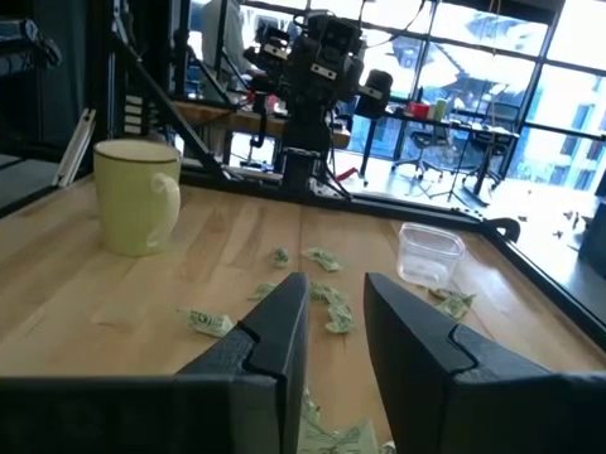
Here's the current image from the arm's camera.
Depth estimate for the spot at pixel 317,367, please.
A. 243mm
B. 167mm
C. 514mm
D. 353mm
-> D
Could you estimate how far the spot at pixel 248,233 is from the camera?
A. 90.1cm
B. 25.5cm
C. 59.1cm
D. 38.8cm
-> C
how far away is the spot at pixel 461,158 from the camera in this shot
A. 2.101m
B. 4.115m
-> B
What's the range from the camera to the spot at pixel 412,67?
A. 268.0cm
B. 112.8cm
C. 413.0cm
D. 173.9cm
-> C
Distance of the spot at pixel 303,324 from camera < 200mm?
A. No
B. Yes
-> B
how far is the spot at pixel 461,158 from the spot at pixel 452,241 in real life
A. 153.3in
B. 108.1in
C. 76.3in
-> A
